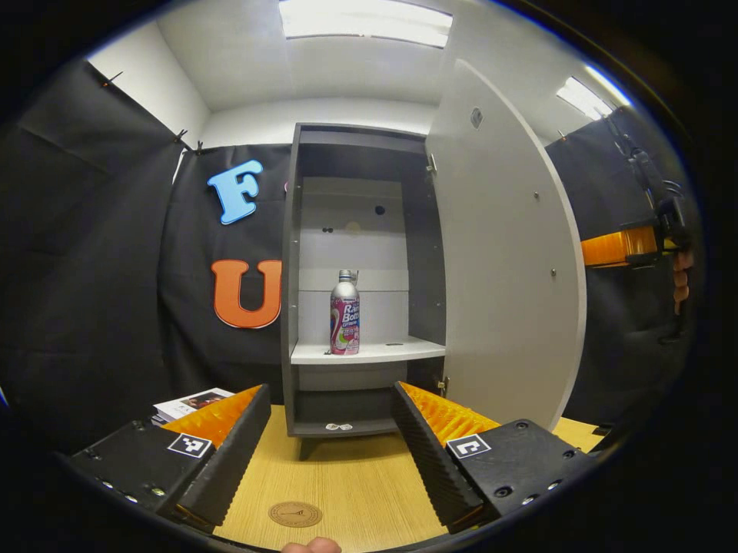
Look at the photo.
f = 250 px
Find the white shelf and give the pixel.
Answer:
387,352
Compared with the surface at 429,161, is the surface at 487,245 closer to the camera? True or false?
Answer:
true
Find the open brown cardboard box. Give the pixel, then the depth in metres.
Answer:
no open brown cardboard box in view
Measure how far the surface at 327,400 and the surface at 423,371 are from each other. Give it in metres. Digits only.
Answer:
0.276
